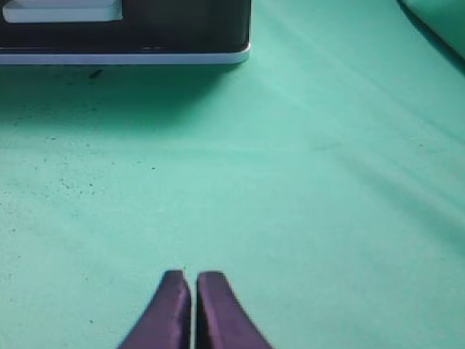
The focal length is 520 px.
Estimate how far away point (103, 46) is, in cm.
44.3
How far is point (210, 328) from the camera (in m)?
0.089
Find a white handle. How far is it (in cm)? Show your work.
Location: (86, 9)
Endpoints: (3, 11), (121, 9)
Apparent size = sqrt((121 - 3)**2 + (11 - 9)**2) = 118 px
Real size ~ 8.9 cm
Depth = focal length * real size / apparent size = 520 * 8.9 / 118 = 39.2 cm
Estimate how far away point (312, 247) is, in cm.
29.4
